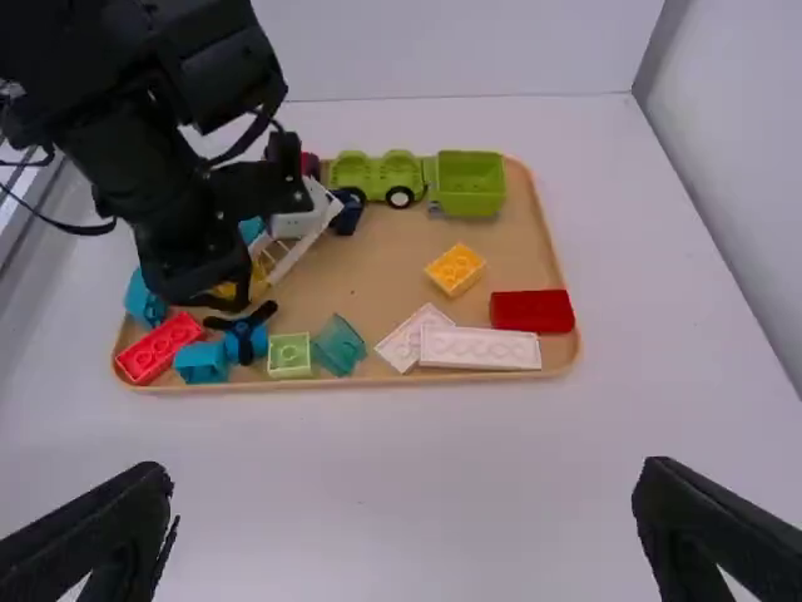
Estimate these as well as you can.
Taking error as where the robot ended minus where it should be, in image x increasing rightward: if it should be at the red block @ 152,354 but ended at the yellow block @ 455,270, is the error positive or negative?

positive

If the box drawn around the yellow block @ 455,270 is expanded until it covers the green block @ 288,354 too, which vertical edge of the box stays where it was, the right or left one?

right

